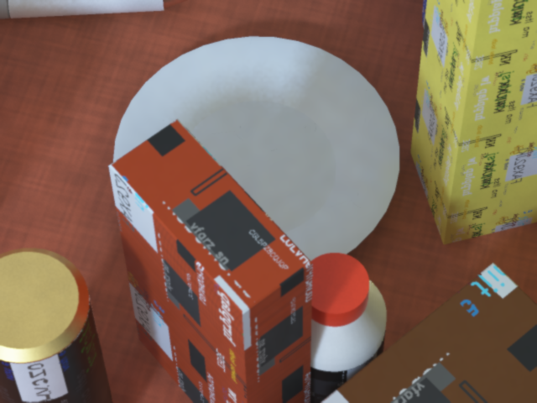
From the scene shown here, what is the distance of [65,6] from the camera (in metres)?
0.97

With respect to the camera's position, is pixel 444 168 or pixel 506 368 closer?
pixel 506 368

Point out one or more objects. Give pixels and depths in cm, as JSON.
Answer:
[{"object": "plate", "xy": [281, 133], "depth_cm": 93.6}]

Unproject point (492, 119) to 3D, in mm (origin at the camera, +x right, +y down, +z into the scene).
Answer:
(101, -37, 811)

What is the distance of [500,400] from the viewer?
78.5cm

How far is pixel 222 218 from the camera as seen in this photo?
0.72 metres

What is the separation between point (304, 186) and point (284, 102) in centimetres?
5.2

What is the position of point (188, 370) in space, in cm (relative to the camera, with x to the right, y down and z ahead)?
(-3.7, 7.8, 83.5)

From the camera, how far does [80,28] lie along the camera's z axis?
0.98 meters

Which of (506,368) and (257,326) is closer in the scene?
(257,326)

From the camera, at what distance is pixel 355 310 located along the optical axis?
0.78 metres

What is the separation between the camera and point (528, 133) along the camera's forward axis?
0.83 m

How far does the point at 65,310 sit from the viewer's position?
2.437ft

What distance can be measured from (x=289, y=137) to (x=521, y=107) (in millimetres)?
164

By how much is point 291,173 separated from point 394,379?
0.17 m

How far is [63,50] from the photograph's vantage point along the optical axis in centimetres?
96.8

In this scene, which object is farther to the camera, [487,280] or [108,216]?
[108,216]

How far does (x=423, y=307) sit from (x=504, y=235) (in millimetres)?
59
